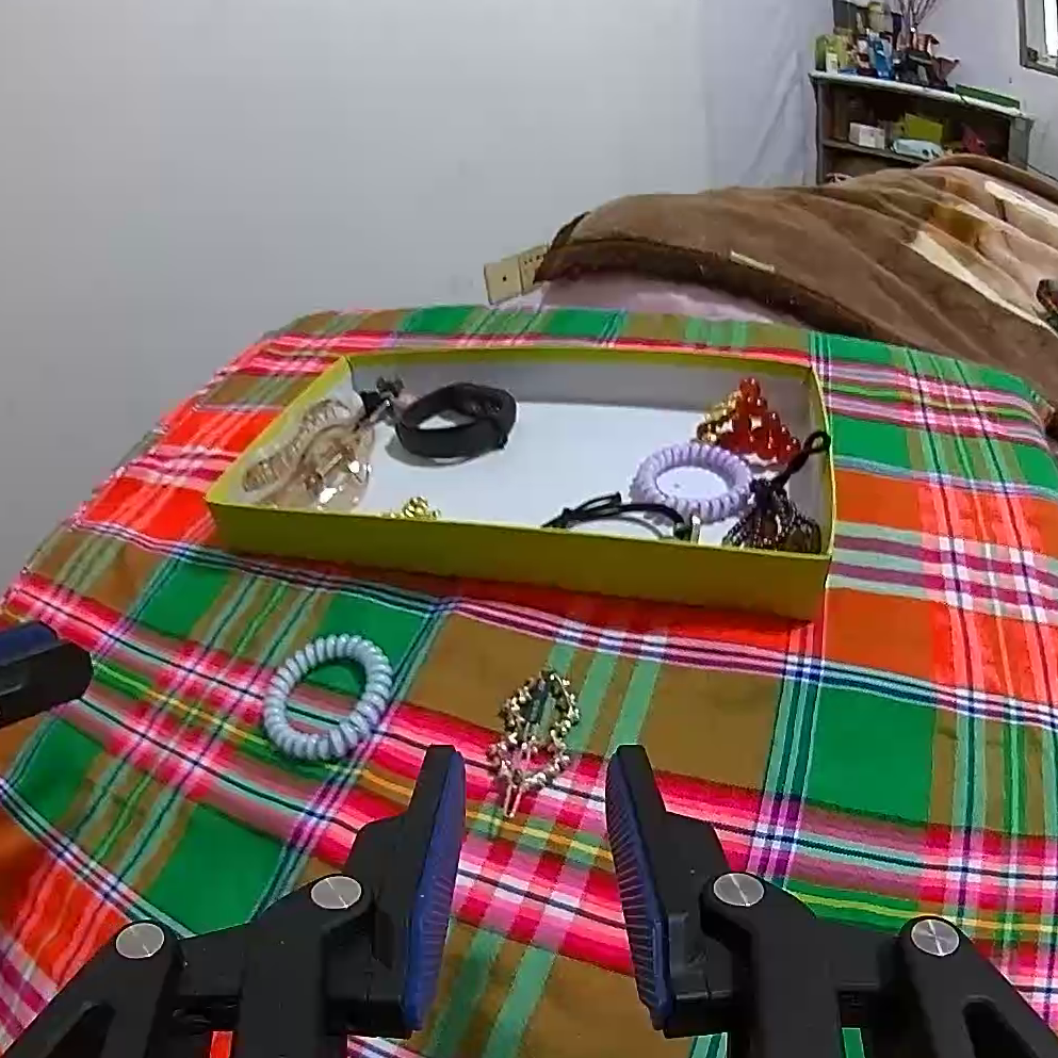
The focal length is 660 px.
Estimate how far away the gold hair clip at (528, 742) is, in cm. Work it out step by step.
Physical size ≈ 4.0 cm
Edge pixels: (492, 779), (575, 696)
Apparent size = √((575 - 492)² + (779 - 696)²) = 117 px
Distance = focal length · physical size / apparent size = 660 · 4.0 / 117 = 22.6 cm
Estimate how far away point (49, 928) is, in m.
0.17
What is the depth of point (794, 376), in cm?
30.6
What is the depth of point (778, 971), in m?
0.06
